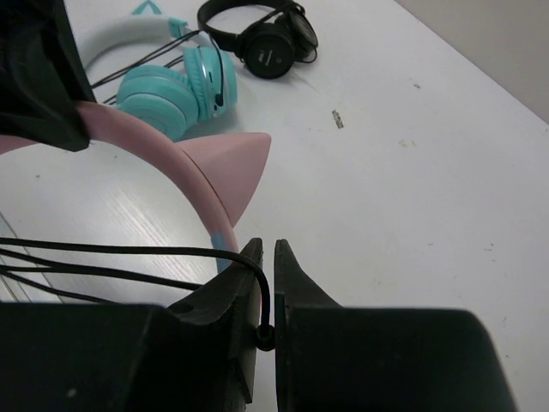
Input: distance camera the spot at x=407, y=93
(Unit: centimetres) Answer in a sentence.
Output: The camera sees the spot at x=407, y=93 at a depth of 51.9 centimetres.
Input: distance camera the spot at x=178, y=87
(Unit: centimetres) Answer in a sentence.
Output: The camera sees the spot at x=178, y=87 at a depth of 34.5 centimetres.
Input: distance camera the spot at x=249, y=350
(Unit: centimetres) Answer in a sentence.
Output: The camera sees the spot at x=249, y=350 at a depth of 8.0 centimetres.
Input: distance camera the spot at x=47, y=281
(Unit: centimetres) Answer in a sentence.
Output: The camera sees the spot at x=47, y=281 at a depth of 31.2 centimetres.
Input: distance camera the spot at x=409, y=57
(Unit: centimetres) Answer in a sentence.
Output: The camera sees the spot at x=409, y=57 at a depth of 55.9 centimetres.
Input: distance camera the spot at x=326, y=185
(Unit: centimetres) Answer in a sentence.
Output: The camera sees the spot at x=326, y=185 at a depth of 41.6 centimetres.
